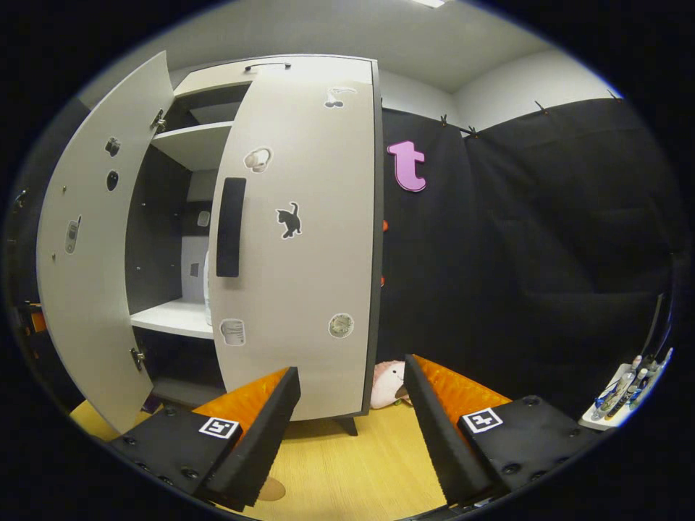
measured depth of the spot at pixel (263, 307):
33.6 cm.
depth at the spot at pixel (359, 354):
38.4 cm.
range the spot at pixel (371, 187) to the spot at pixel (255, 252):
23.0 cm.
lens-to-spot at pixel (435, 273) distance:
98.0 cm.
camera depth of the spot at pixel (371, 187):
38.5 cm.
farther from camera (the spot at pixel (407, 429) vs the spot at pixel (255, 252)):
The spot at pixel (407, 429).
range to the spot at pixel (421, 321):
96.2 cm.
